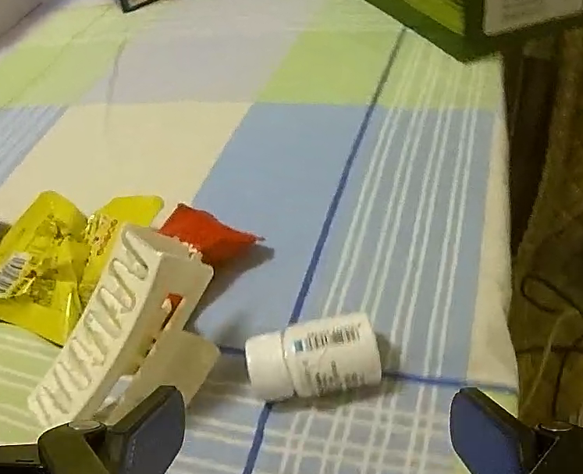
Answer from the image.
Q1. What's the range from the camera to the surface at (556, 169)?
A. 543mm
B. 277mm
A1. A. 543mm

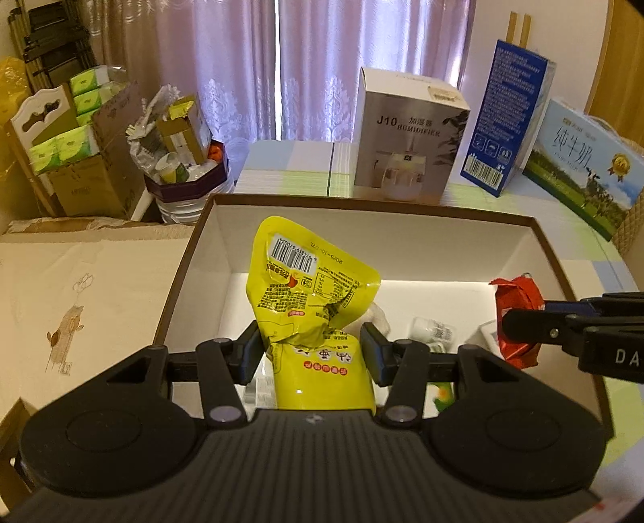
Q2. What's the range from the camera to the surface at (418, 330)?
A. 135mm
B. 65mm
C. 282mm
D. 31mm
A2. C. 282mm

